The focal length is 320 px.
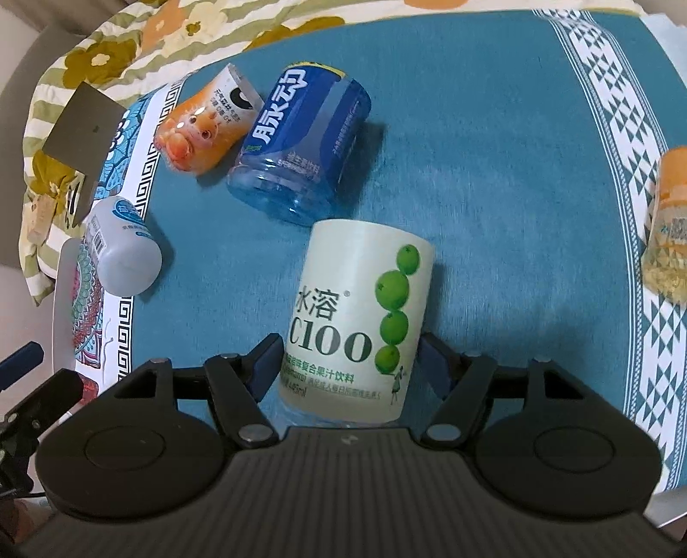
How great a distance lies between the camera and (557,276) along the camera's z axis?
0.156 meters

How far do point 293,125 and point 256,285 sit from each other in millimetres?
109

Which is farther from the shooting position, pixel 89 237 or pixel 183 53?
pixel 183 53

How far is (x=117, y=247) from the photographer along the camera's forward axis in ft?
0.640

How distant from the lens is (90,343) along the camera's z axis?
0.870ft

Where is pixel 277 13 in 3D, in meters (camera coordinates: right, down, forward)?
(-0.161, -0.581, 0.547)

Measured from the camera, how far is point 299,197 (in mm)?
163

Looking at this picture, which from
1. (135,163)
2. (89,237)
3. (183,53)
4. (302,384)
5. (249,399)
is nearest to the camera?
(249,399)

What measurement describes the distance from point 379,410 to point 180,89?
14.86 inches

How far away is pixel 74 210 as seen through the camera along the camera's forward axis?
628mm

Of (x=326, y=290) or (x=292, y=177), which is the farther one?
(x=292, y=177)

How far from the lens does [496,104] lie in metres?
0.183

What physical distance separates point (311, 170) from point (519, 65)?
0.606 ft

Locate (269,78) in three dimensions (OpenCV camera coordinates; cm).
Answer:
(-7.2, -17.4, 25.3)

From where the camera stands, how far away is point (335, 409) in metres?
0.114

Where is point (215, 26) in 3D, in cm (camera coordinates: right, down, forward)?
(-35.9, -65.2, 62.8)

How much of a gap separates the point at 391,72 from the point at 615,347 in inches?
9.71

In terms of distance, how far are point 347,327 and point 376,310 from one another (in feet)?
0.040

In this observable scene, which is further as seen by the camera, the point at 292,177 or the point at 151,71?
the point at 151,71

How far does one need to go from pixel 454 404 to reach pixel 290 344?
0.252ft

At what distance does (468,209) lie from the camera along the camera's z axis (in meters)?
0.178

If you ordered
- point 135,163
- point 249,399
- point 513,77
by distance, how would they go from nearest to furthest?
point 249,399, point 513,77, point 135,163

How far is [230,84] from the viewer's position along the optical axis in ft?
0.609
